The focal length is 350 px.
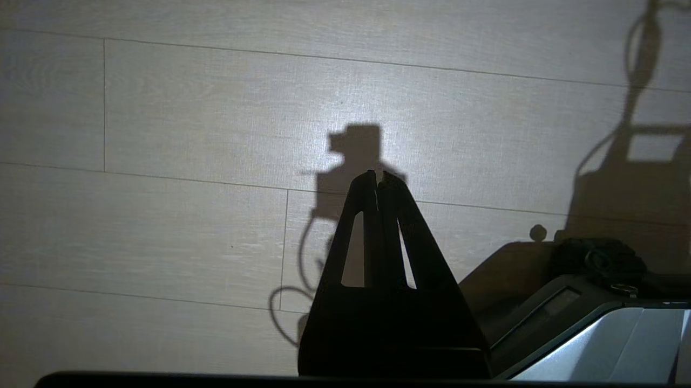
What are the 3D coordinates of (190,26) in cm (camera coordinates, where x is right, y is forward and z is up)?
(-22.5, 50.6, 25.1)

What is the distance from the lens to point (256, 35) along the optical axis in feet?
1.660

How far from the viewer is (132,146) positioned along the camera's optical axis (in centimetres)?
53.3

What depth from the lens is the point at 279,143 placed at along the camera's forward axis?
0.526 m

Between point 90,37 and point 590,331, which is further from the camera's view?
point 90,37

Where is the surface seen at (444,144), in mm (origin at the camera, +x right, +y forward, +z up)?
(146, 521, 80)

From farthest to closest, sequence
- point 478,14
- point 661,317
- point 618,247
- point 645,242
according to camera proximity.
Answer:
point 645,242 → point 478,14 → point 618,247 → point 661,317

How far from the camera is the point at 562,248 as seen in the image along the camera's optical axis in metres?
0.503

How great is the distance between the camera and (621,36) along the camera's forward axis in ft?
1.623

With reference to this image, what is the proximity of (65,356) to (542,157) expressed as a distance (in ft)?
2.753

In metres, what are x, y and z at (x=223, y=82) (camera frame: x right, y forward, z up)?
(-0.180, 0.516, 0.171)

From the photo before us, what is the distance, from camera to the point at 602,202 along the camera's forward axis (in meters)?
0.526

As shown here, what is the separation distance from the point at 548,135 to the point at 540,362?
1.121ft

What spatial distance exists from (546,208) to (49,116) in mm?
771

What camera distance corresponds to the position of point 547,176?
1.718 feet

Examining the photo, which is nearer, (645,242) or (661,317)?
(661,317)

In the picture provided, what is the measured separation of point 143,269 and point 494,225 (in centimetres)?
55.8

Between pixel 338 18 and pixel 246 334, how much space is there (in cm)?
50.7

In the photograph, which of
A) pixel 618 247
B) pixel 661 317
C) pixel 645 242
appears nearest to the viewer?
pixel 661 317

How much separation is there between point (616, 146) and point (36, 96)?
877 millimetres

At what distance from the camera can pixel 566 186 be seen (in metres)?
0.525

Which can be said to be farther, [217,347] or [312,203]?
[217,347]

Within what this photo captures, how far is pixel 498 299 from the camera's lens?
54.7 cm
